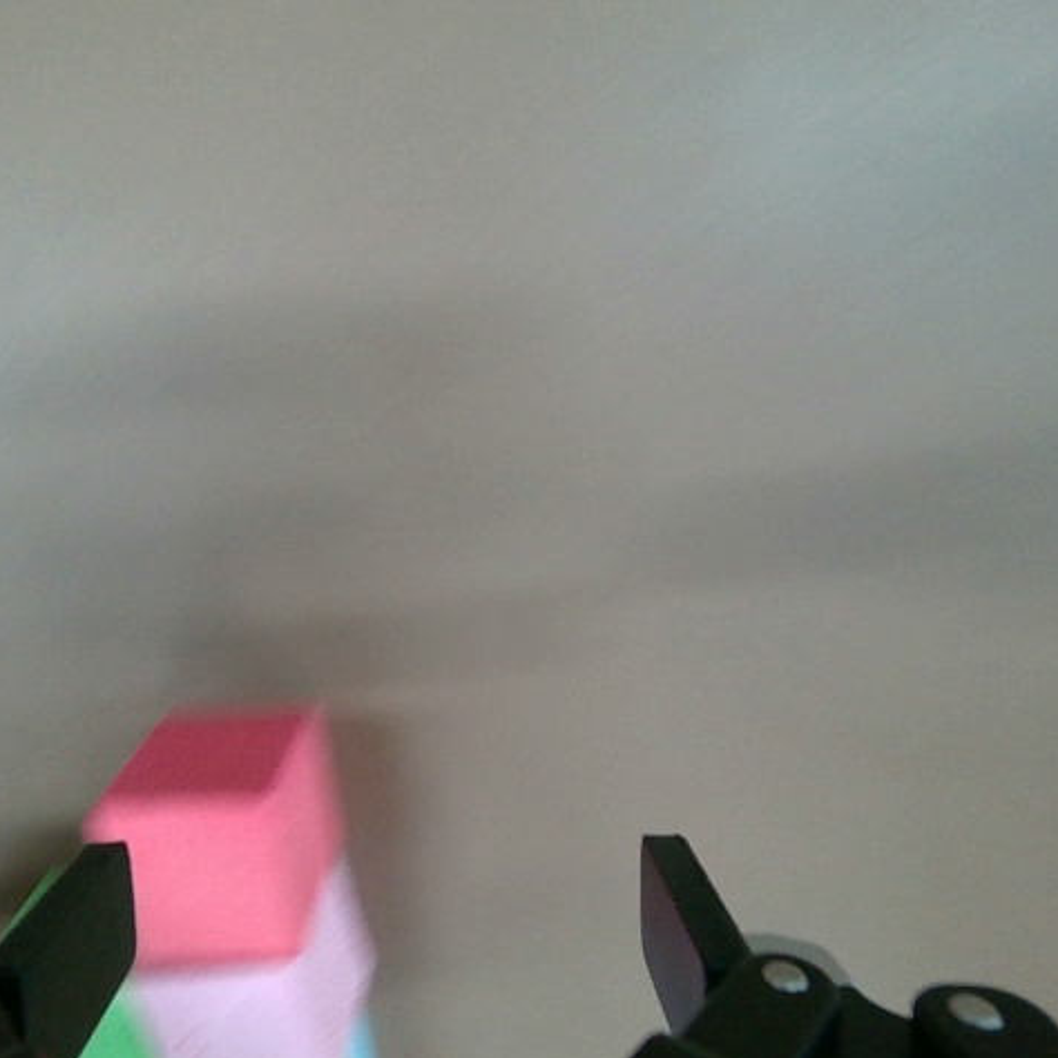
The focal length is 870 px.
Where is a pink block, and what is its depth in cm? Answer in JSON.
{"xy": [224, 809], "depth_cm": 26.0}
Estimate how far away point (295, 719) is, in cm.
31.0
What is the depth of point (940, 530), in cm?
27.4
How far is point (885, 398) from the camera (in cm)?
26.4
